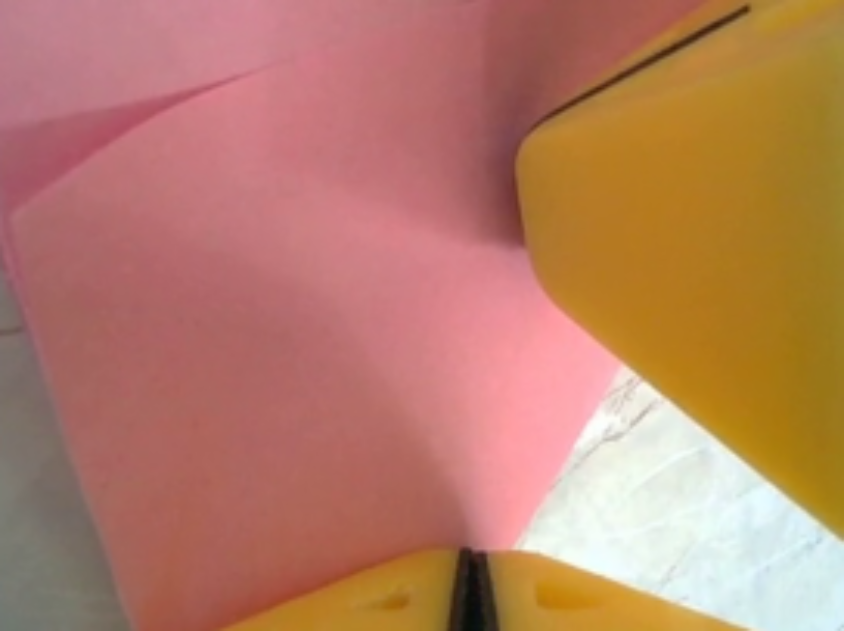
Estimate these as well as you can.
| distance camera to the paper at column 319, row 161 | 7.1 cm. |
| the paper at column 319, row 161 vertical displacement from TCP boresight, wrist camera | 4.8 cm up. |
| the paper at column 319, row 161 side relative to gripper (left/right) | Left. |
